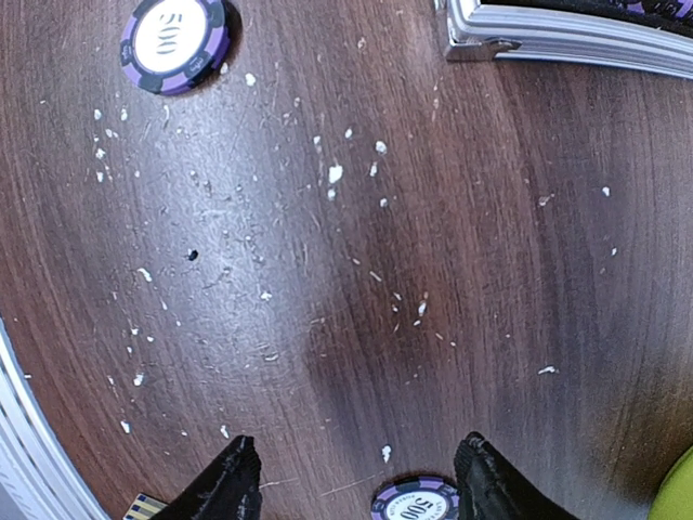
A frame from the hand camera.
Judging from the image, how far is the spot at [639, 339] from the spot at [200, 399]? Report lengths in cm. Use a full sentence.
Measured in 3D, the distance from the spot at [639, 339] to the spot at [200, 399] is 18 cm.
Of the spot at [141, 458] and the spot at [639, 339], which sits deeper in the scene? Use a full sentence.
Out of the spot at [141, 458] and the spot at [639, 339], the one further from the camera is the spot at [141, 458].
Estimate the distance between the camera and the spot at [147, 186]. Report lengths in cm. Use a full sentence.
The camera sees the spot at [147, 186] at a depth of 11 cm.
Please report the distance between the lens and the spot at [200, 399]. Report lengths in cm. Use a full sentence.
From the lens, the spot at [200, 399] is about 13 cm away.
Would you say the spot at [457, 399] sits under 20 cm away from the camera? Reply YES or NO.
YES
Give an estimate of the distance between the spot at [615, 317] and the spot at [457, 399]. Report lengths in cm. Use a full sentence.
The direct distance between the spot at [615, 317] and the spot at [457, 399] works out to 7 cm.
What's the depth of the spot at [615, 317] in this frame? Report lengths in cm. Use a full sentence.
The spot at [615, 317] appears at a camera distance of 11 cm.
